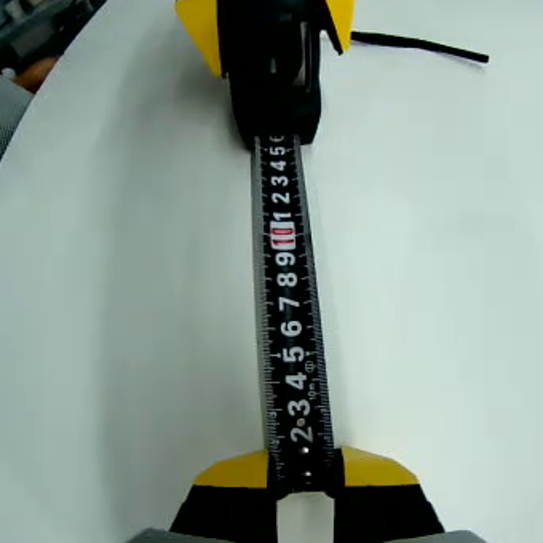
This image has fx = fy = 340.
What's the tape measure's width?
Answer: 2 centimetres
